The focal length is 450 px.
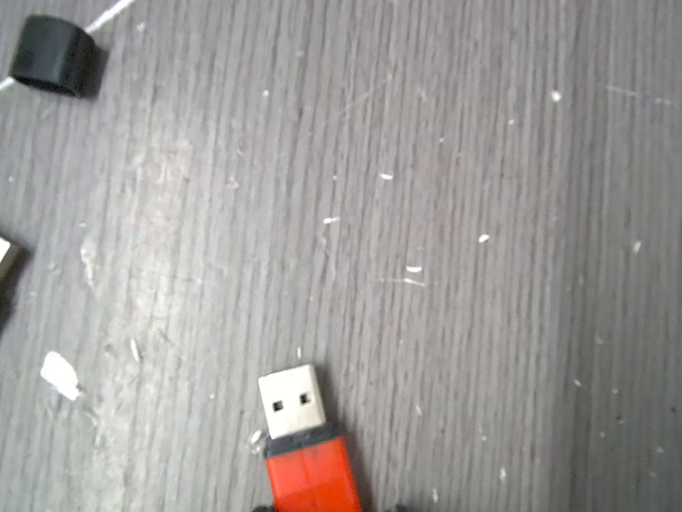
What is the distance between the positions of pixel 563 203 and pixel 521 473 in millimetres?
57

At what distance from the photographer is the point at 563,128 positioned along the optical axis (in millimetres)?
106

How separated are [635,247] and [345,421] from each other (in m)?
0.074

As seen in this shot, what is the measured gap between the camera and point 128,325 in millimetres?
104

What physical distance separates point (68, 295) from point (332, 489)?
0.244 ft

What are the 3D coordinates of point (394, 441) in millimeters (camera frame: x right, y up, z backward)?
(12, -38, -98)

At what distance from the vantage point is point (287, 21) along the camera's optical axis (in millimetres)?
112

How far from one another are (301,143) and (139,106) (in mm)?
41

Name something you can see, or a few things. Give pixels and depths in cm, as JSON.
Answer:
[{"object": "red usb drive", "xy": [318, 490], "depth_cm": 8.9}, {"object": "shiny plug", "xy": [294, 398], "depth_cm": 9.6}]

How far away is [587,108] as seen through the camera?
4.17 inches

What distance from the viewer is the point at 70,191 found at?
110mm

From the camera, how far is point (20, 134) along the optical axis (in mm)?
112

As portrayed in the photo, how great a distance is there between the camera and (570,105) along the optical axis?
0.106 meters

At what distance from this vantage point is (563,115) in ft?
0.348

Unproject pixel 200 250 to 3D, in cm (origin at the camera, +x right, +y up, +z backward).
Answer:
(-3.3, 0.1, -10.6)
